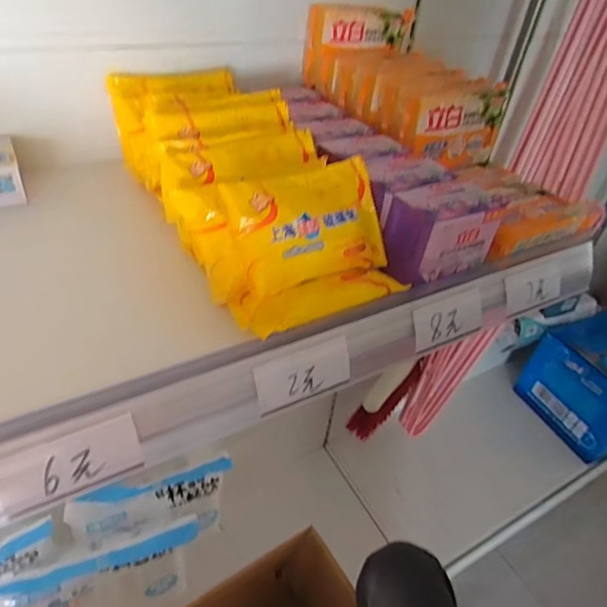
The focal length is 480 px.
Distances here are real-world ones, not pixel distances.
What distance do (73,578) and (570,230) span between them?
792 millimetres

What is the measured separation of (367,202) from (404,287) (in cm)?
6.7

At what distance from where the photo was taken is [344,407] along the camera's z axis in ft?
3.68

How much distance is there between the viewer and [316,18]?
49.4 centimetres

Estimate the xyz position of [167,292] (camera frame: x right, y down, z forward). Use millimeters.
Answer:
(-134, -11, 469)

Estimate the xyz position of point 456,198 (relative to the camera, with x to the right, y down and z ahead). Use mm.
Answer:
(108, -75, 340)

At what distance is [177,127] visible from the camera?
0.36 m

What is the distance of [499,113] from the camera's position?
1.543 ft

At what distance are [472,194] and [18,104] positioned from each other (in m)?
0.39

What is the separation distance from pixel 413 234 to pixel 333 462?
96.1cm

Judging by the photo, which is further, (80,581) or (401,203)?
(80,581)

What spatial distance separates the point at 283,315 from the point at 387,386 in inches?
26.28

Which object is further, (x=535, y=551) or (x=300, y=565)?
(x=535, y=551)

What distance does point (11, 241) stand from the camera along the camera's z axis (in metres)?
0.43

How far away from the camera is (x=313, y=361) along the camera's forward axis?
1.053 feet

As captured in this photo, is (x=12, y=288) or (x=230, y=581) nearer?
(x=12, y=288)

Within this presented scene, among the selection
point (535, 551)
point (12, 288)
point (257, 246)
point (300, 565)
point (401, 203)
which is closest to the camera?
point (257, 246)

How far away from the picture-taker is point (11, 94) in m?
0.42

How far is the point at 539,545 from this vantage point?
120.4cm

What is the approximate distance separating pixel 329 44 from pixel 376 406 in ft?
2.16

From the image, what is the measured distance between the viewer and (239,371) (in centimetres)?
29.6

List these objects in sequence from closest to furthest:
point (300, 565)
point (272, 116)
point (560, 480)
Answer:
point (272, 116) < point (300, 565) < point (560, 480)

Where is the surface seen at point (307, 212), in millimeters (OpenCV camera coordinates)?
(3, -58, 307)
